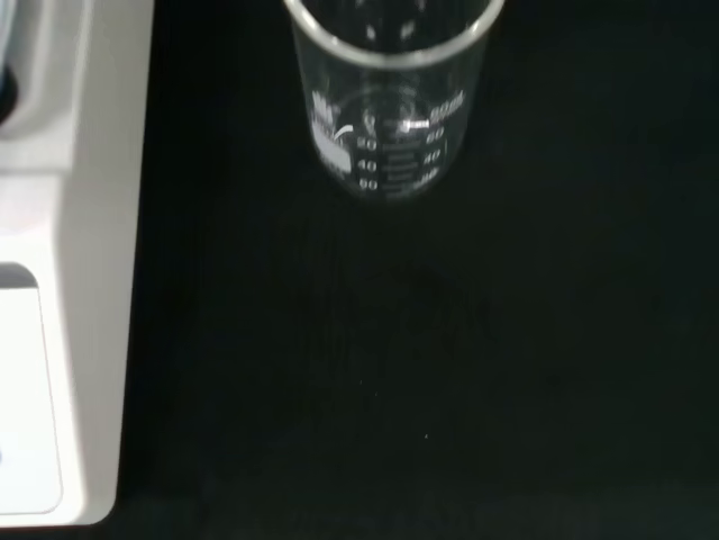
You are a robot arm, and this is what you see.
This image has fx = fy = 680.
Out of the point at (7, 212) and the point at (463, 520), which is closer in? The point at (7, 212)
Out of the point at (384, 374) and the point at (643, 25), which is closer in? The point at (384, 374)
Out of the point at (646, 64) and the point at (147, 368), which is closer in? The point at (147, 368)
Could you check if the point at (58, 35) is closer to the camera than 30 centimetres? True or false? True
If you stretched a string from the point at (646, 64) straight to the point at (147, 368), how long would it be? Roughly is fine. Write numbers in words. Twenty centimetres
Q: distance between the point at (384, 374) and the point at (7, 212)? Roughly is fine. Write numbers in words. Eleven centimetres
